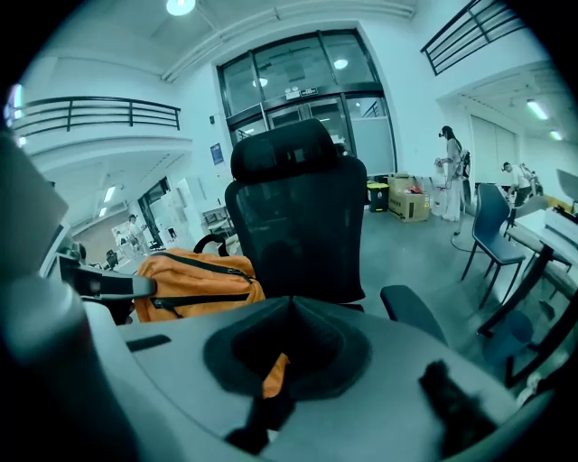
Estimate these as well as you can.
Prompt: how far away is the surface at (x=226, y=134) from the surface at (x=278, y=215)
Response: Going straight from the surface at (x=278, y=215) to the surface at (x=226, y=134) covers 3.3 m.

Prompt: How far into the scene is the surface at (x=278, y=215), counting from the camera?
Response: Relative to the camera, the surface at (x=278, y=215) sits at a depth of 0.5 m.

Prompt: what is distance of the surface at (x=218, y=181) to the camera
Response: From where the picture was taken, the surface at (x=218, y=181) is about 2.9 m away.

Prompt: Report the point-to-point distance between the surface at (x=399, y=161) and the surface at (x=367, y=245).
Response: The direct distance between the surface at (x=399, y=161) and the surface at (x=367, y=245) works out to 2.1 m.

